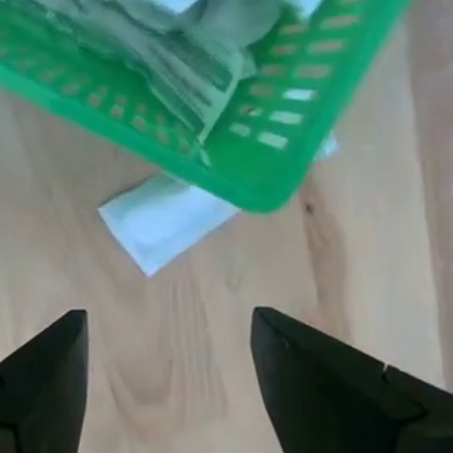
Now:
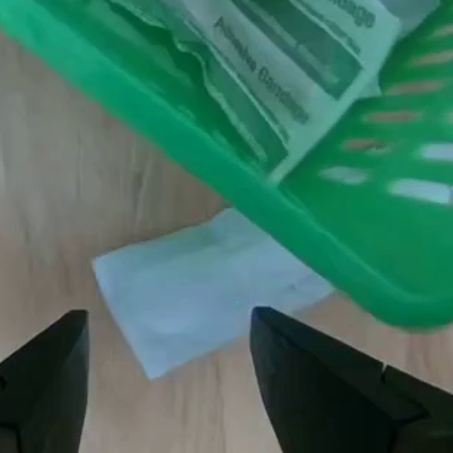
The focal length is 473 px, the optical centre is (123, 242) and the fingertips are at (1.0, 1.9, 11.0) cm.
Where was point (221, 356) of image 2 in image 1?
[189, 254]
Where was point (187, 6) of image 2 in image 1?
[129, 42]
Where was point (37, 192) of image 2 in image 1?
[54, 171]
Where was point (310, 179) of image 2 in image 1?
[220, 137]
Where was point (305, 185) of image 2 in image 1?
[217, 141]
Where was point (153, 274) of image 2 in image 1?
[138, 210]
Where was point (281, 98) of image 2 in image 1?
[194, 93]
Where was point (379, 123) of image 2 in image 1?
[255, 94]
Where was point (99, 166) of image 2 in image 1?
[89, 145]
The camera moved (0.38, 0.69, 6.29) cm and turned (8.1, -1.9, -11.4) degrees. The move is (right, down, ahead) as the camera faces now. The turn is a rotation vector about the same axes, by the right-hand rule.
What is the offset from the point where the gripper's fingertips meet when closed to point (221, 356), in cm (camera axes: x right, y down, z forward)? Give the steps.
Same point in image 1: (189, 254)
Lens distortion: small
Without the rotation = (189, 254) rotated by (-8.1, 1.9, 11.4) degrees = (196, 336)
Shift in x = 196 - 221 = -25 px
Pixels from centre = 196 - 123 = 73 px
Depth = (focal length * move right - pixels from centre * move ahead) / shift = (473 * 0.38 - 73 * 6.29) / (-25) = (179.74 - 459.17) / (-25) = -279.43 / (-25) = 11.2 cm
Right of the camera = (x - centre x) * depth / focal length = (221 - 123) * 11.2 / 473 = 2.3 cm
Down from the camera = (y - centre y) * depth / focal length = (356 - 242) * 11.2 / 473 = 2.7 cm
Offset = (right, down, depth) - fingertips = (2.3, 2.7, 11.2) - (1.0, 1.9, 11.0) = (1.3, 0.8, 0.2) cm
Between the fingers? yes
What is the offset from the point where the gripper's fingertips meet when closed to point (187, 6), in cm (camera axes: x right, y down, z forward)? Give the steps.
Same point in image 1: (129, 42)
Lens distortion: small
Without the rotation = (129, 42) rotated by (-8.1, 1.9, 11.4) degrees = (175, 122)
Shift in y = 122 - 6 = 116 px
Pixels from centre = 122 - 242 = -120 px
Depth = (focal length * move down - pixels from centre * move ahead) / shift = (473 * 0.69 - (-120) * 6.29) / 116 = (326.37 - (-754.8)) / 116 = 1081.17 / 116 = 9.3 cm
Right of the camera = (x - centre x) * depth / focal length = (187 - 123) * 9.3 / 473 = 1.3 cm
Down from the camera = (y - centre y) * depth / focal length = (6 - 242) * 9.3 / 473 = -4.6 cm
Offset = (right, down, depth) - fingertips = (1.3, -4.6, 9.3) - (1.0, 1.9, 11.0) = (0.3, -6.5, -1.7) cm
Between the fingers? no
